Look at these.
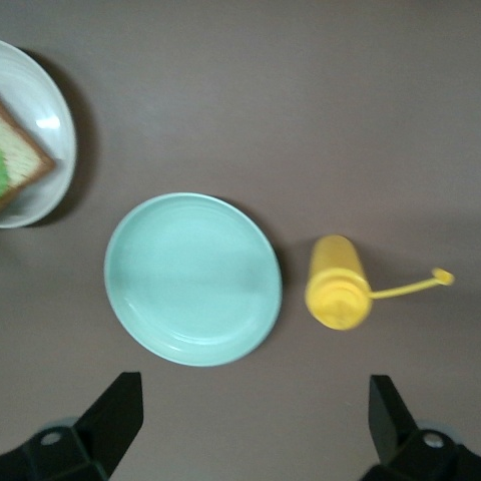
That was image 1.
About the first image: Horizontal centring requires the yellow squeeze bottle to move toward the left.
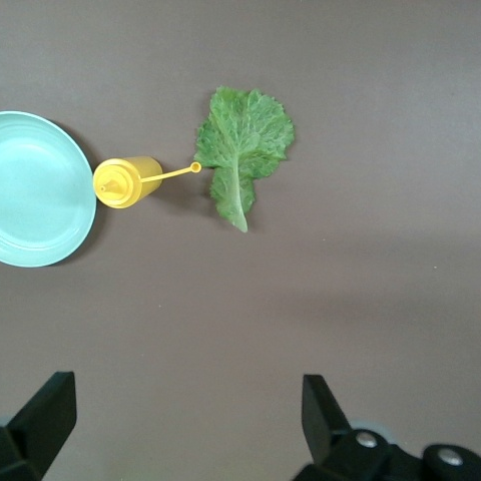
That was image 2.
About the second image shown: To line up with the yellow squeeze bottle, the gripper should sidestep left.
